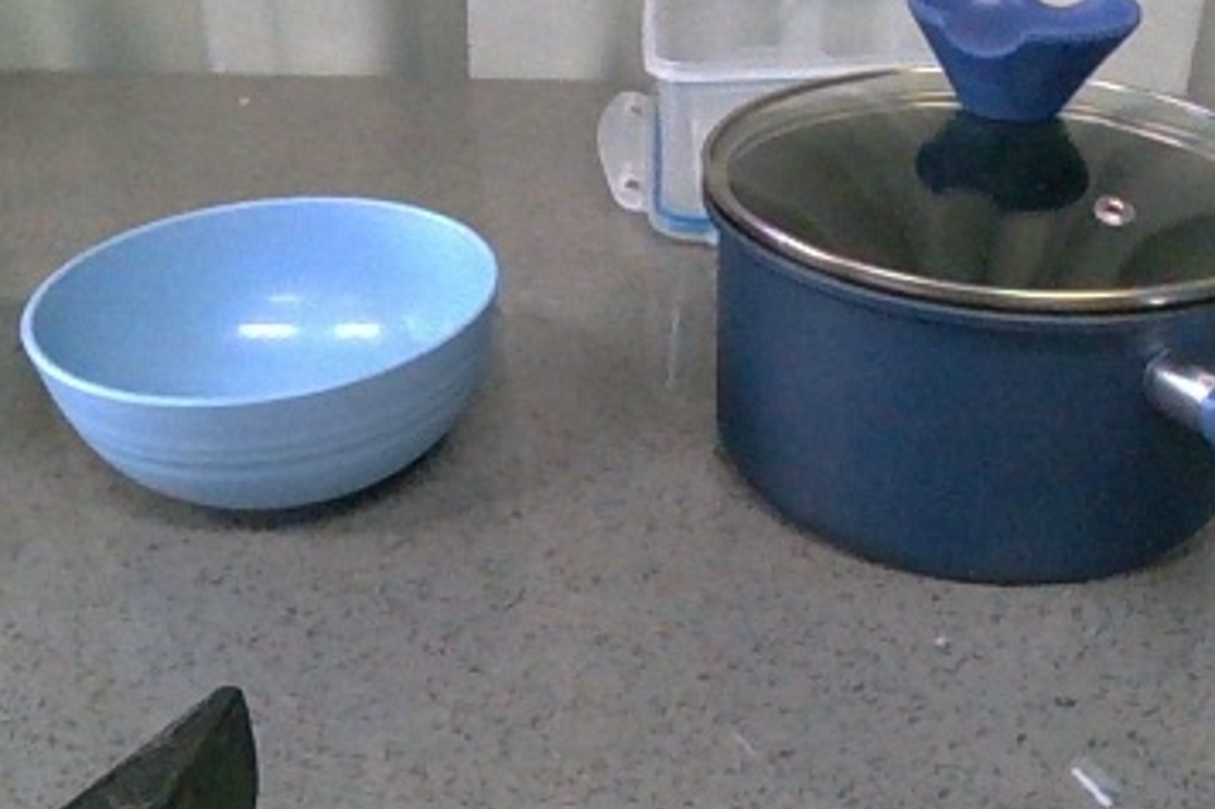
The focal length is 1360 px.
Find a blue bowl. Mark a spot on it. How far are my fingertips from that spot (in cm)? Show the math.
Where the fingertips would meet: at (780, 728), depth ≈ 10.0 cm
Blue bowl: at (250, 353), depth ≈ 44.7 cm
Ahead = object depth − fingertip depth = 44.7 − 10.0 = 34.7 cm
Right of the fingertips ≈ -14.7 cm
Down from the fingertips ≈ -4.5 cm
Distance = √(ahead² + right² + down²) = √(34.7² + (-14.7)² + (-4.5)²) = 38.0 cm
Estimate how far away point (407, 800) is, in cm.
30.1
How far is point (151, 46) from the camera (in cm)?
77.6
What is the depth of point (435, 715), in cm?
32.5
